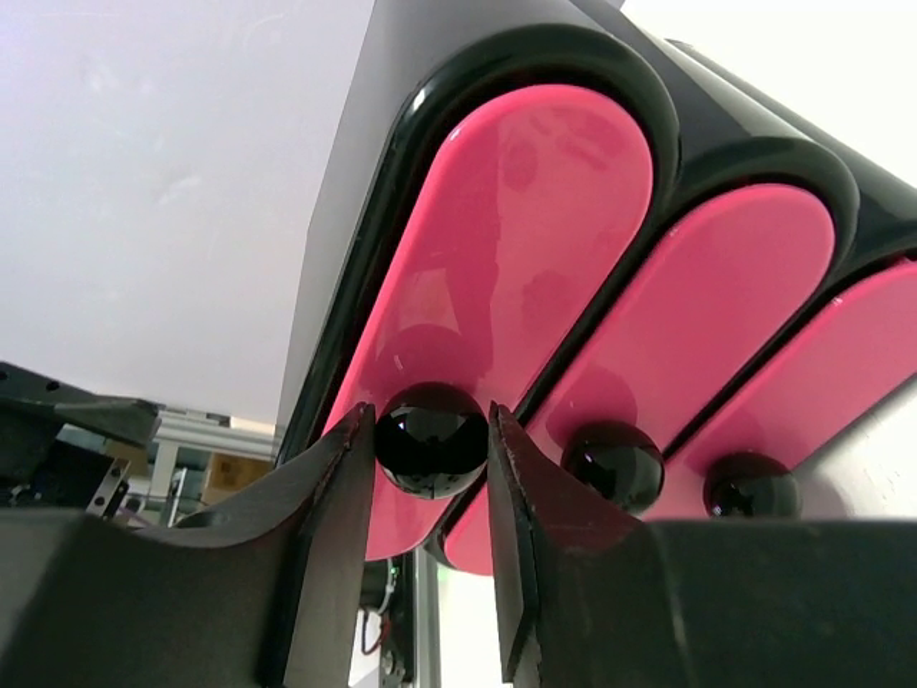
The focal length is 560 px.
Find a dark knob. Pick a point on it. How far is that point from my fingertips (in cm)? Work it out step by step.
Where the fingertips would meet: pixel (435, 415), depth ≈ 14.9 cm
Dark knob: pixel (431, 430), depth ≈ 14.4 cm
Forward = object depth - fingertip depth = 14.4 - 14.9 = -0.5 cm
Right of the fingertips ≈ -0.1 cm
Down from the fingertips ≈ 0.3 cm
Distance = √(forward² + right² + down²) = √((-0.5)² + (-0.1)² + 0.3²) = 0.6 cm
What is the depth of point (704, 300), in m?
0.145
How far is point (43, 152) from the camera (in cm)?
53.2
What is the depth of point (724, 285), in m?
0.143
